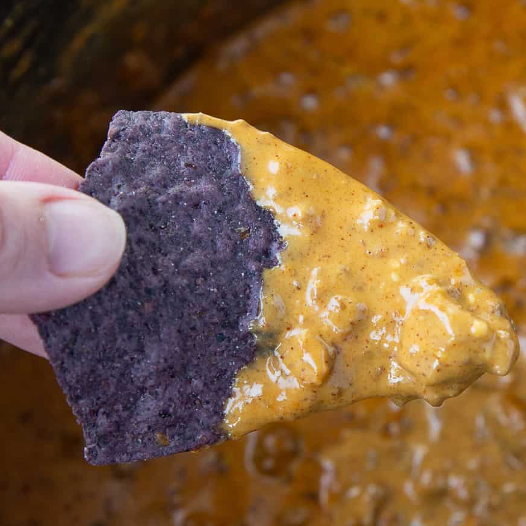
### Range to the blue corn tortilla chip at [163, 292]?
About 242 mm from the camera.

